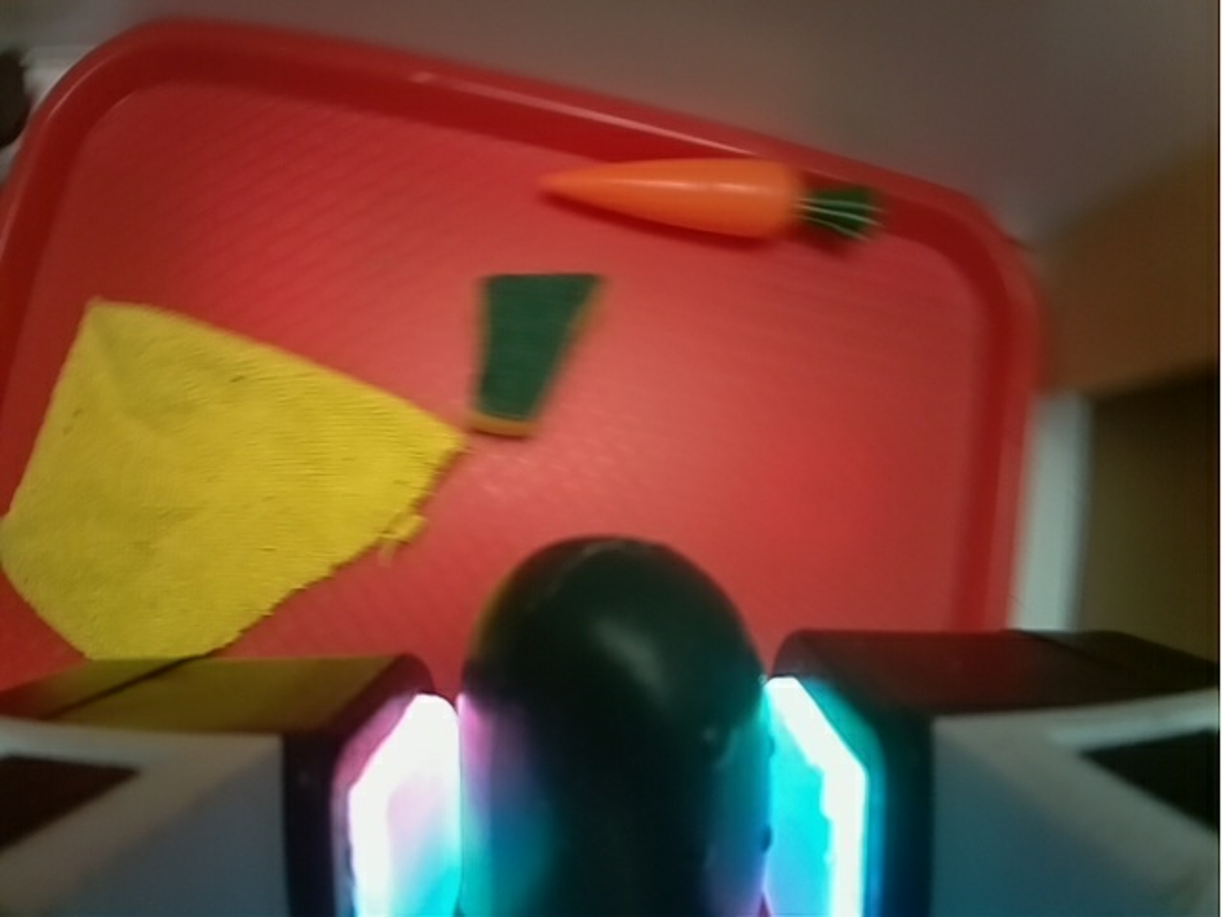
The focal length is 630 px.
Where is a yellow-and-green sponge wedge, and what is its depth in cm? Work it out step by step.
Pixel: (526, 344)
Edge pixels: (530, 420), (541, 275)
Span in the image = sqrt((541 - 530)^2 + (420 - 275)^2) = 145 px
Real span: about 5.4 cm
Distance from the camera = focal length * real span / span in the image = 630 * 5.4 / 145 = 23.5 cm
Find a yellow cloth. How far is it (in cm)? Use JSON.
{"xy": [201, 469], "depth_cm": 21.6}
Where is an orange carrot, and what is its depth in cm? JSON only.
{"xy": [697, 197], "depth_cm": 23.0}
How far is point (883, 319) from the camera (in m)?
0.251
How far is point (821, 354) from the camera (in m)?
0.247
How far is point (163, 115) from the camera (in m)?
0.219
